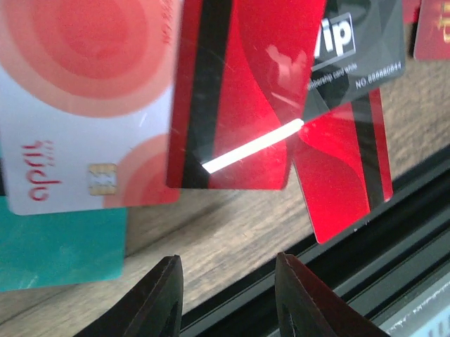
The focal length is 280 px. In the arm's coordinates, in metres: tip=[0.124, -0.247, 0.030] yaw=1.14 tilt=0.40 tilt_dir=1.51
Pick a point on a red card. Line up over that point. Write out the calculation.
Red card: pixel (341, 161)
Where the gripper would land: (207, 236)
Error right in the picture: about 0.068 m
Error up in the picture: about 0.027 m
Picture right, in the arm's axes = (cos(yaw), sin(yaw)) = (cos(1.14), sin(1.14)) = (0.418, 0.909)
Picture up, in the arm's axes = (-sin(yaw), cos(yaw)) = (-0.909, 0.418)
Move = error right * picture right + error up * picture up = 0.068 * (0.418, 0.909) + 0.027 * (-0.909, 0.418) = (0.004, 0.073) m
Goal = tip + move = (0.124, -0.247) + (0.004, 0.073) = (0.128, -0.174) m
Distance to move = sqrt(0.004^2 + 0.073^2) = 0.073 m
Lined up before moving (within 0.02 m)? 0.073 >= 0.02, so no
